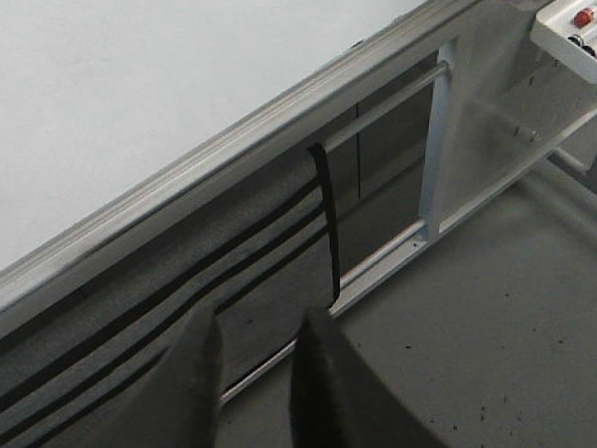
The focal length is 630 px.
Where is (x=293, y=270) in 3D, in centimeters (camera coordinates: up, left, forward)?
(-4.3, 0.5, 58.8)

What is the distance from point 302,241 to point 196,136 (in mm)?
218

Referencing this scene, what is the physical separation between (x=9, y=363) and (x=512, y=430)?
0.86 metres

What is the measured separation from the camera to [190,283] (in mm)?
494

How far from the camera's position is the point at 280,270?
22.50 inches

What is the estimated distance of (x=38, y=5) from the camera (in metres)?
0.30

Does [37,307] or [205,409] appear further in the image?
[37,307]

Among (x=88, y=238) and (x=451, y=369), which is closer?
(x=88, y=238)

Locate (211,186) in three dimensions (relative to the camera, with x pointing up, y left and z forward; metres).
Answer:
(0.023, 0.054, 0.386)

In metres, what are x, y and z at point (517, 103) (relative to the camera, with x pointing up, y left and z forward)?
(0.131, -0.236, 0.692)

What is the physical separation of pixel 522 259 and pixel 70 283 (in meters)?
1.01

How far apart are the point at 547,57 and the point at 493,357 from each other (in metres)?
0.62

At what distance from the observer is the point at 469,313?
3.851ft

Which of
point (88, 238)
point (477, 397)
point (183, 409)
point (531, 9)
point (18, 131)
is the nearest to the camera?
point (183, 409)

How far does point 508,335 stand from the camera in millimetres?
1150

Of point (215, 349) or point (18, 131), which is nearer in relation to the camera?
point (215, 349)

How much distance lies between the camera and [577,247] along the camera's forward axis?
1225 mm

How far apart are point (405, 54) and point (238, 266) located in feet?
0.71

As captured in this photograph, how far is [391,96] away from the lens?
51.9 cm

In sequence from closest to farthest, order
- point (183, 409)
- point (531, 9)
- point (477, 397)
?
1. point (183, 409)
2. point (531, 9)
3. point (477, 397)

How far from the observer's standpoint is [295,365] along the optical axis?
0.10m

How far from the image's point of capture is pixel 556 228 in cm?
124.8

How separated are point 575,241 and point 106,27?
3.643ft
